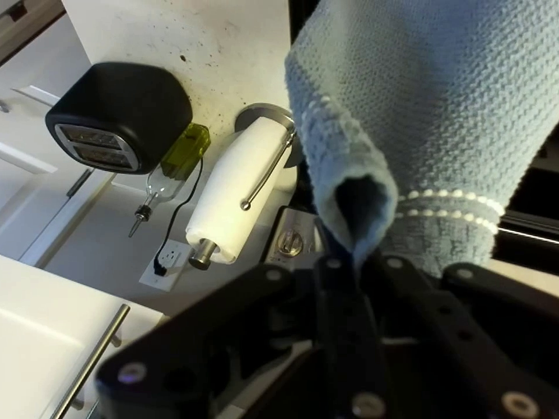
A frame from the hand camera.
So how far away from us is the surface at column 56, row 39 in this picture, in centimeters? 138.8 centimeters
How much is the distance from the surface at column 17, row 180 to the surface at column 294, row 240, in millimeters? 776 millimeters
